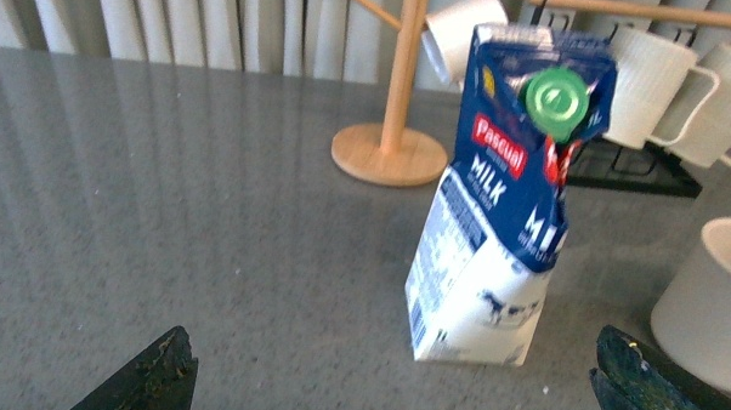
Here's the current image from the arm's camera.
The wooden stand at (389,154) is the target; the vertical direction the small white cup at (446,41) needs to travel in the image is down.
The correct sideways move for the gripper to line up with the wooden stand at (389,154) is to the right.
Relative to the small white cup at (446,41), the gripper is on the left.
